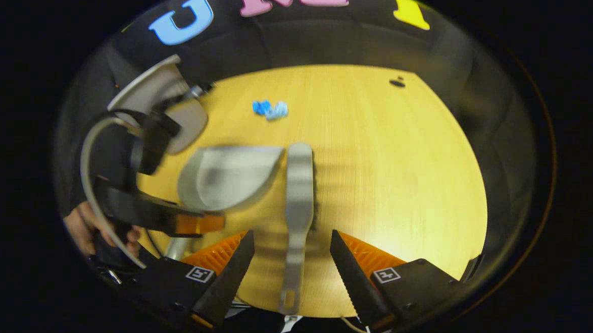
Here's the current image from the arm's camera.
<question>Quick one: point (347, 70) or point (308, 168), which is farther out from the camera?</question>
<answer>point (347, 70)</answer>
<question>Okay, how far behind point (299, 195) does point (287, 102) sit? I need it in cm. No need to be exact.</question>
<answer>18</answer>
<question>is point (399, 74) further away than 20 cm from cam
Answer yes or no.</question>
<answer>yes</answer>
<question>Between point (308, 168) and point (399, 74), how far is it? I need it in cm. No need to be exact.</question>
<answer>55</answer>
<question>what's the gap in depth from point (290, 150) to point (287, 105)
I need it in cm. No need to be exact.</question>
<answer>14</answer>
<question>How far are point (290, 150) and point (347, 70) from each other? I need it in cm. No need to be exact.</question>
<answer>43</answer>
